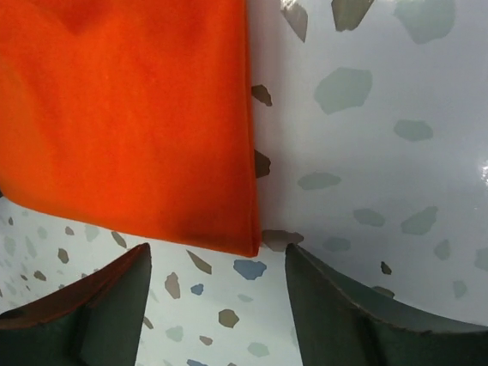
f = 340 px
1. In gripper-forward terms, how far away is the cloth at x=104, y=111 from the tips? A rough figure will do. Say it as you would aloud.
fifty-five millimetres
2. The cloth, relative to the gripper: left side or right side?
left
